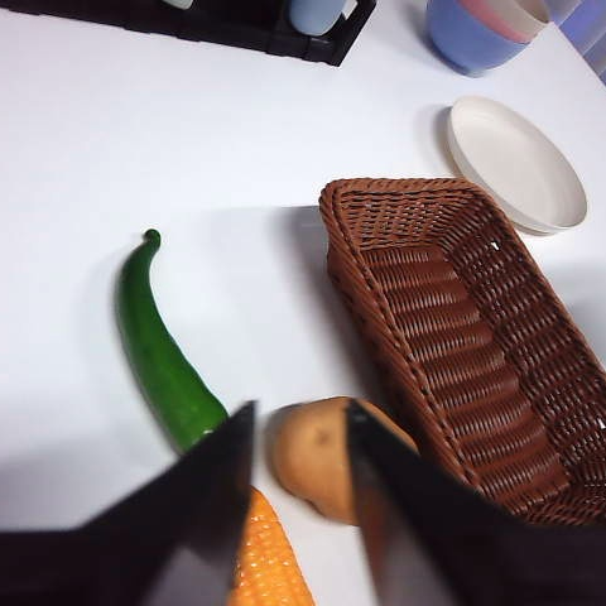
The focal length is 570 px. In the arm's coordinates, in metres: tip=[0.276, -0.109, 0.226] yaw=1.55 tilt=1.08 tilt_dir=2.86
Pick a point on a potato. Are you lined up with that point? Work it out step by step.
Potato: pixel (323, 461)
Where the gripper would land if lowered straight down: (118, 595)
Error right in the image ≈ 0.086 m
Error up in the image ≈ 0.062 m
Image right, in the arm's axes = (cos(yaw), sin(yaw)) = (cos(1.55), sin(1.55)) = (0.021, 1.000)
Image up, in the arm's axes = (-sin(yaw), cos(yaw)) = (-1.000, 0.021)
Move = error right × image right + error up × image up = 0.086 × (0.021, 1.000) + 0.062 × (-1.000, 0.021) = (-0.060, 0.087) m
Goal = tip + move = (0.276, -0.109) + (-0.060, 0.087) = (0.216, -0.022) m
Distance to move = √((-0.060)² + 0.087²) = 0.106 m
Lined up (within 0.02 m)? 0.106 ≥ 0.02, so no
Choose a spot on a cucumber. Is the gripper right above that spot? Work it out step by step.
Cucumber: pixel (167, 347)
Where the gripper would land if lowered straight down: (118, 595)
Error right in the image ≈ -0.004 m
Error up in the image ≈ 0.118 m
Image right, in the arm's axes = (cos(yaw), sin(yaw)) = (cos(1.55), sin(1.55)) = (0.021, 1.000)
Image up, in the arm's axes = (-sin(yaw), cos(yaw)) = (-1.000, 0.021)
Move = error right × image right + error up × image up = -0.004 × (0.021, 1.000) + 0.118 × (-1.000, 0.021) = (-0.118, -0.002) m
Goal = tip + move = (0.276, -0.109) + (-0.118, -0.002) = (0.158, -0.111) m
Distance to move = √((-0.118)² + (-0.002)²) = 0.118 m
Lined up (within 0.02 m)? 0.118 ≥ 0.02, so no
